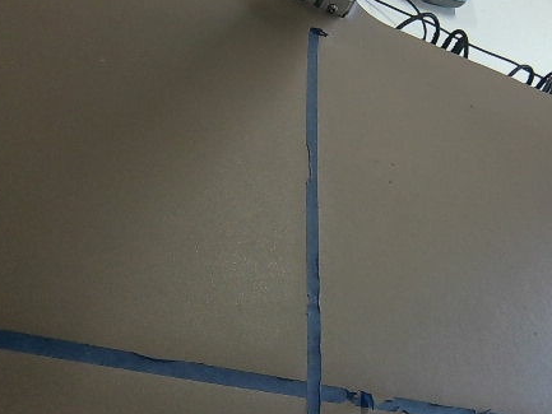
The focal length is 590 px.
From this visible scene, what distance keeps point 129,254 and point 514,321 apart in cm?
30.4

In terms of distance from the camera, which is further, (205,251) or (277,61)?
(277,61)

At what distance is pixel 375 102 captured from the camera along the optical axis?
53.9 cm

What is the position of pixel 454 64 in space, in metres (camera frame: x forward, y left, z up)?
(0.632, -0.194, 0.155)

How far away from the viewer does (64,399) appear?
30.8 cm

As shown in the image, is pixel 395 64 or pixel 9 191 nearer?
pixel 9 191

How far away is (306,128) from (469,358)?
218mm

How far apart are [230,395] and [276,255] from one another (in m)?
0.10

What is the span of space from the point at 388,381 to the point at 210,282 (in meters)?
0.13

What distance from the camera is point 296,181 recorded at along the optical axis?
44.9 centimetres

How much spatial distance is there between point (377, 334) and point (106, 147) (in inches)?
8.73

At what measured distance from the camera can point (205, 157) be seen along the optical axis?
0.42 m

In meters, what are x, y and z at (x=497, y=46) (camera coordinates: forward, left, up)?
(0.906, -0.347, 0.251)

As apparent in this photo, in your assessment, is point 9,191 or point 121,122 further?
point 121,122

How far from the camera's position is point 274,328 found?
377mm

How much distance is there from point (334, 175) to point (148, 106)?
15.1cm

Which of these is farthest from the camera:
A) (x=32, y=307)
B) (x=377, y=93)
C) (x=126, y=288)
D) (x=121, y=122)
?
(x=377, y=93)

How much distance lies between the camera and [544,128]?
0.64m

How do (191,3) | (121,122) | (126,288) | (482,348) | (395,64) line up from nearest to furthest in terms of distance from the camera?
(126,288) → (121,122) → (482,348) → (191,3) → (395,64)

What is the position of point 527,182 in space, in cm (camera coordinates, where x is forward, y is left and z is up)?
(57.3, -24.8, 2.4)

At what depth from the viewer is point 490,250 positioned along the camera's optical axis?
0.50 meters

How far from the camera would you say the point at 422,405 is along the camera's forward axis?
392 mm

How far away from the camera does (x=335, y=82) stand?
530 mm
